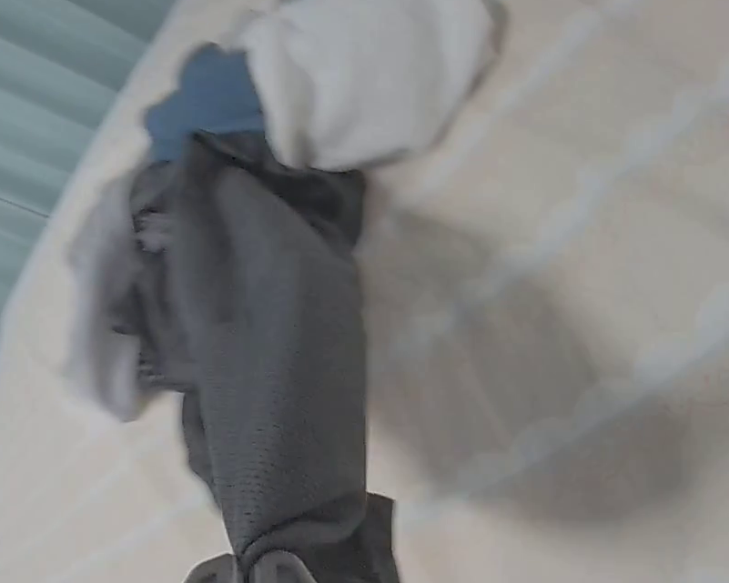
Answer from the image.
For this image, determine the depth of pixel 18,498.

0.633 metres.

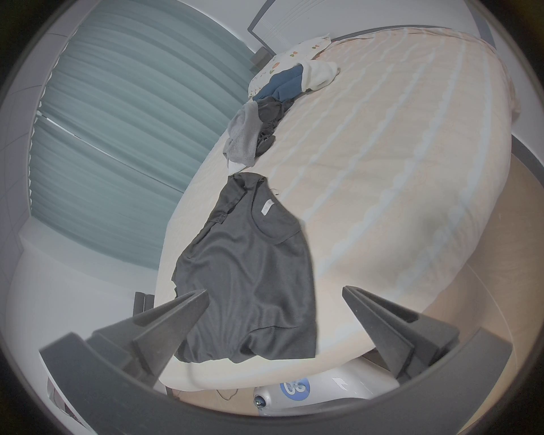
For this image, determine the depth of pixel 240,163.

0.412 metres.

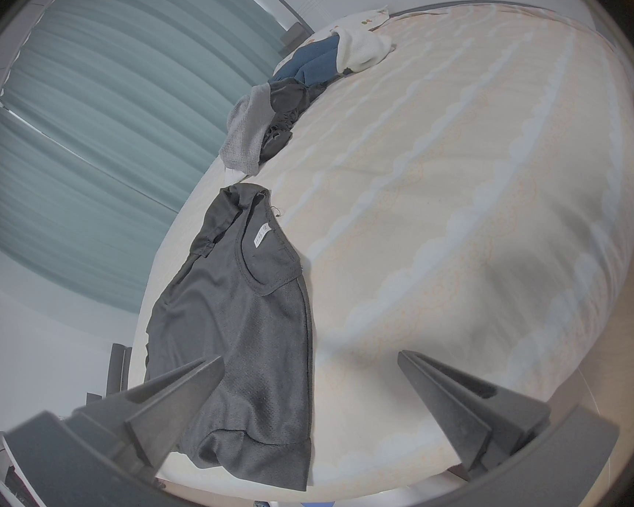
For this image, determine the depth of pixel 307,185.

0.223 metres.

